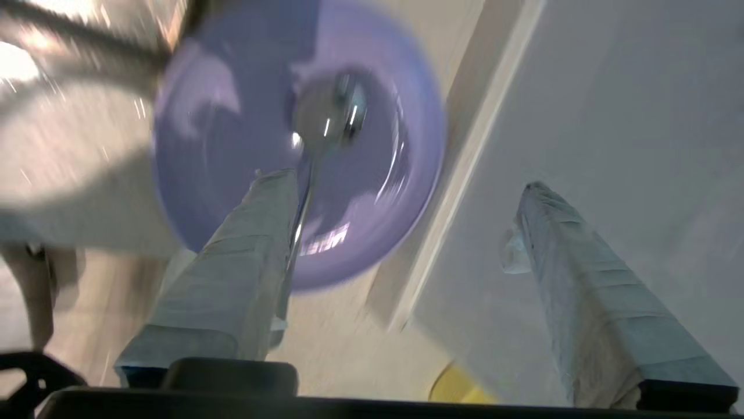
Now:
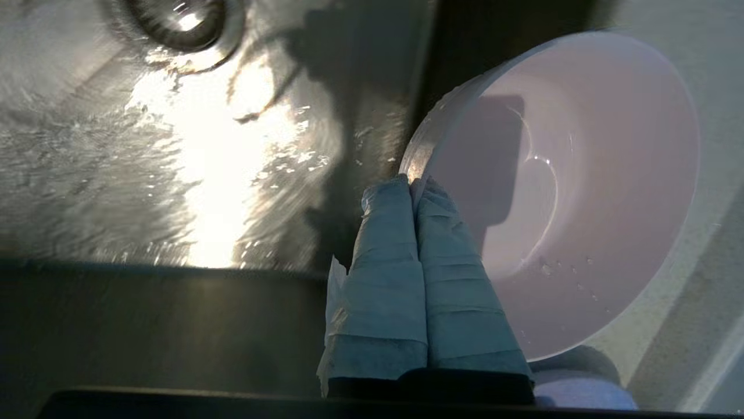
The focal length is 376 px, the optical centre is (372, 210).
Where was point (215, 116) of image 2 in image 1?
out of view
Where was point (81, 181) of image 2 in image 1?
out of view
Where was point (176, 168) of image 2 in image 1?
out of view
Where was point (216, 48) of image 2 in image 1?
out of view
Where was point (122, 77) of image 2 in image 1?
out of view
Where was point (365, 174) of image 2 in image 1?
out of view
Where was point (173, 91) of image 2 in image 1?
out of view
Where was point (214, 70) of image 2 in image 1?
out of view
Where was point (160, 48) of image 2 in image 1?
out of view
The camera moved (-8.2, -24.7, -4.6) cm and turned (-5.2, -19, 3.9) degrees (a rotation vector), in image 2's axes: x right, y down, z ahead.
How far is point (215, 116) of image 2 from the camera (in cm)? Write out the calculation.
Match in image 1: out of view, so can't triangulate
Estimated depth ≈ 38.0 cm
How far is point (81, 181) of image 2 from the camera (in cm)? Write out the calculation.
Match in image 1: out of view, so can't triangulate
Estimated depth ≈ 37.0 cm
